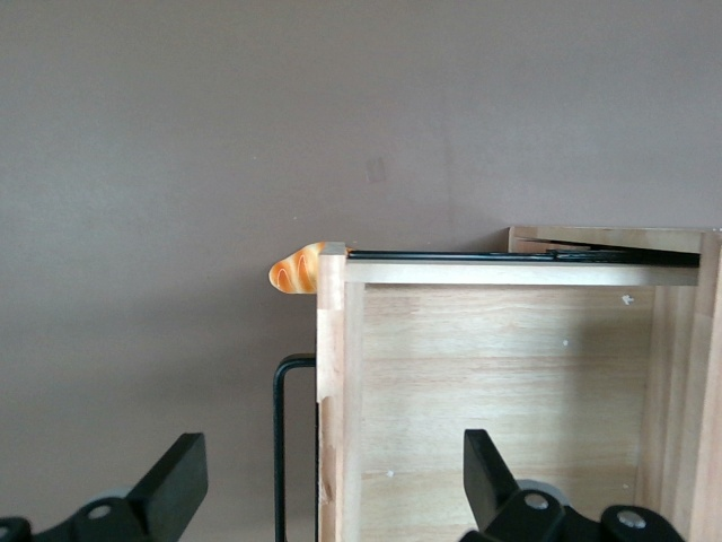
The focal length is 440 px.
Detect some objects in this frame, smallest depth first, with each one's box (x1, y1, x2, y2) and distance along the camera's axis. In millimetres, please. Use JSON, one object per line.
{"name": "black metal handle", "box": [273, 353, 318, 542], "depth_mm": 313}
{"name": "light wooden cabinet", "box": [317, 227, 722, 542], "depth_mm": 387}

